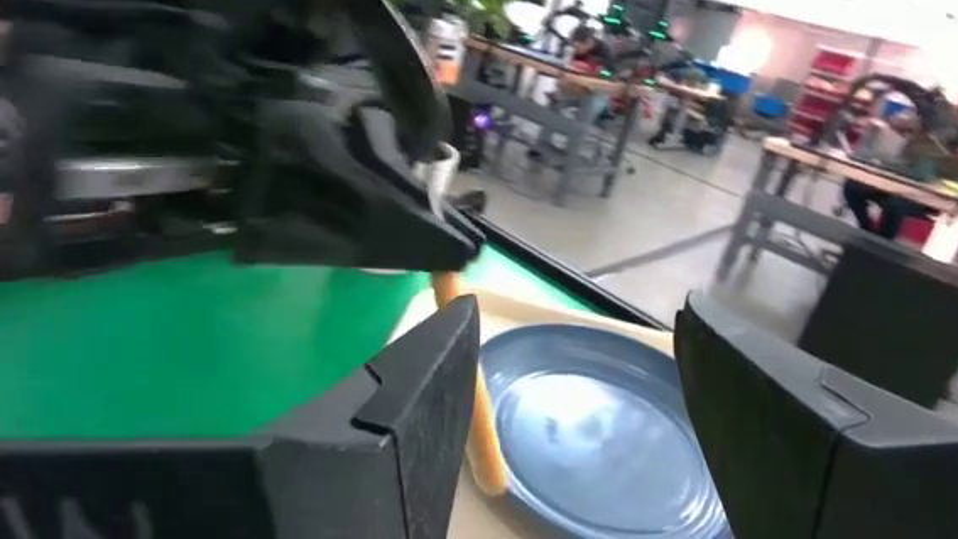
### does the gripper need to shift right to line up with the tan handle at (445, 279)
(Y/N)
N

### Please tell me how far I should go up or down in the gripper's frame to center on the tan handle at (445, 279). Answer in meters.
It's 0.030 meters down in the gripper's frame.

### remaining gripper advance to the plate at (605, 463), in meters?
0.230 meters ahead.

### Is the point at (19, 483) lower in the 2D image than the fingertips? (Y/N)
Y.

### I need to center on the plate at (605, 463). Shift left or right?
For the plate at (605, 463), it's right.

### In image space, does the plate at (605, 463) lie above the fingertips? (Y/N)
N.

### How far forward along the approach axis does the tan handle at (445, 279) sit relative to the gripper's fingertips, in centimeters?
8.4 centimeters ahead.

